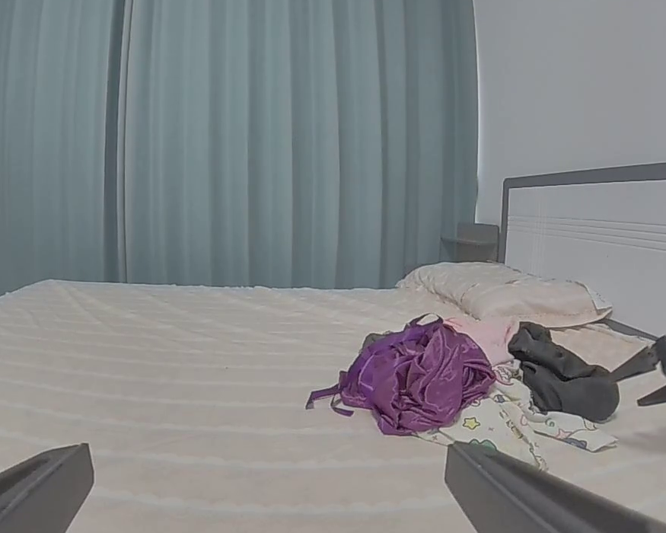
Point (6, 170) sits 5.0 ft from the camera.
From the viewpoint of this photo, point (591, 231) is 3.7 ft away.
Checking point (253, 498) against point (4, 35), the one with less depth is point (253, 498).
